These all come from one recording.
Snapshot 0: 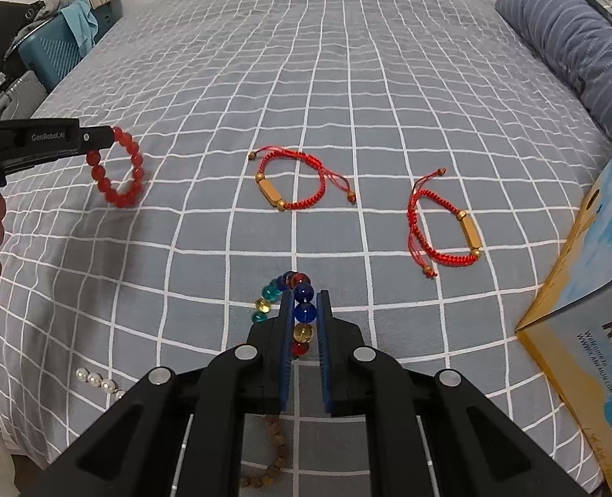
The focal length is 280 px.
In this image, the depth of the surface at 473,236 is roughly 18.5 centimetres.
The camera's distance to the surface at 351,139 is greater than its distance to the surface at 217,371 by 18.2 centimetres.
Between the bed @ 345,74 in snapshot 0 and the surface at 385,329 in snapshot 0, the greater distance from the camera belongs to the bed @ 345,74 in snapshot 0.
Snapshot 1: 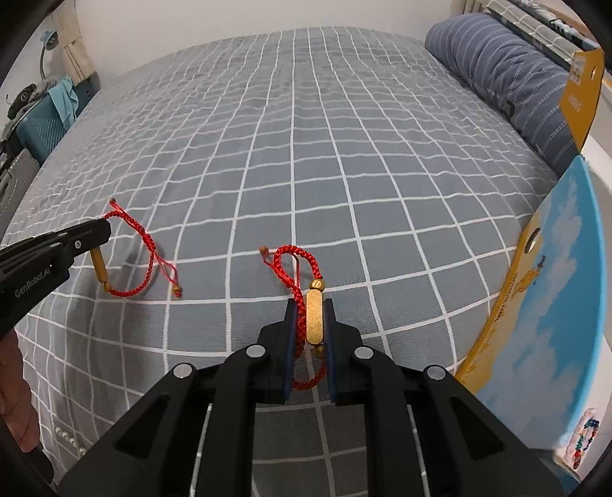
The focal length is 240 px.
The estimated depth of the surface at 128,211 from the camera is 20.5 centimetres.
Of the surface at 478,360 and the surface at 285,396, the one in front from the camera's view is the surface at 285,396.
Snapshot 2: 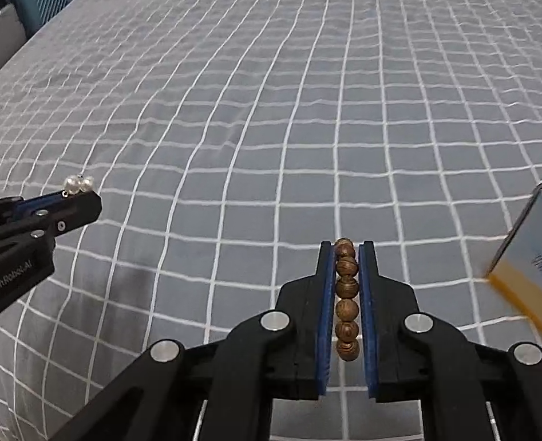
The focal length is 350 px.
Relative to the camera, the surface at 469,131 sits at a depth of 31.5 centimetres.
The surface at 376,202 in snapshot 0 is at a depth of 20.9 centimetres.
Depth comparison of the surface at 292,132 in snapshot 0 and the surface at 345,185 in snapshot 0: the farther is the surface at 292,132 in snapshot 0.
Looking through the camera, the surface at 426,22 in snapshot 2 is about 49.6 centimetres away.
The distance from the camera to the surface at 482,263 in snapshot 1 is 16.3 centimetres.
